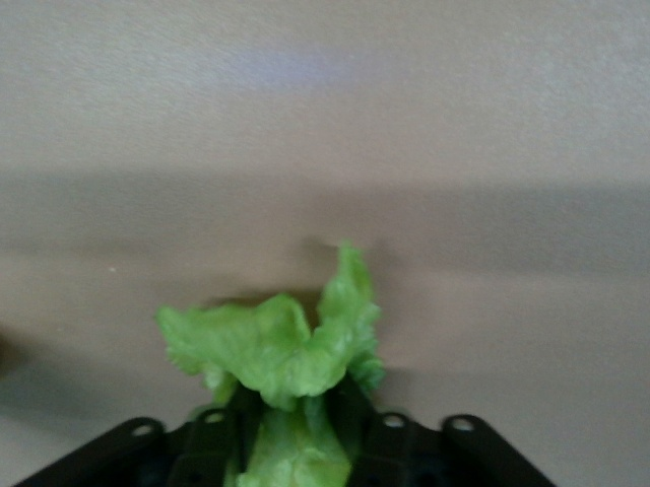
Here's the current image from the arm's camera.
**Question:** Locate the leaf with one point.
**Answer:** <279, 350>

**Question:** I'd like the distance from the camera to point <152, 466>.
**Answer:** 10.3 centimetres

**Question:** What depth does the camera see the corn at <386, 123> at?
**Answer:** corn not visible

